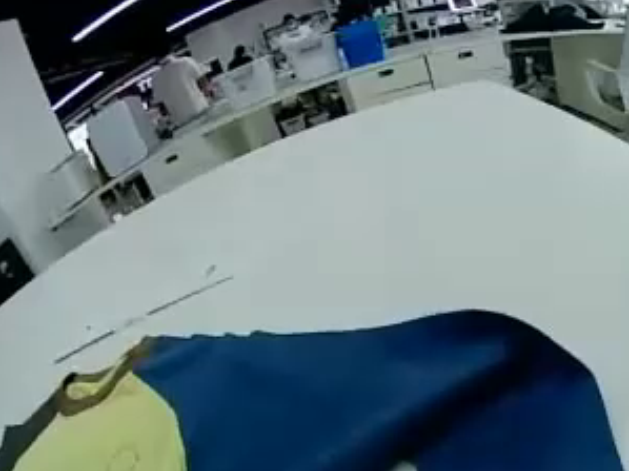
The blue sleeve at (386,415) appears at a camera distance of 19.8 cm.
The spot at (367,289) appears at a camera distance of 33.3 cm.
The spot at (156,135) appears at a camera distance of 254.1 cm.
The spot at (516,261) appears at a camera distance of 29.2 cm.
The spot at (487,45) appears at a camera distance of 201.0 cm.
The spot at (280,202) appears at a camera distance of 60.6 cm.
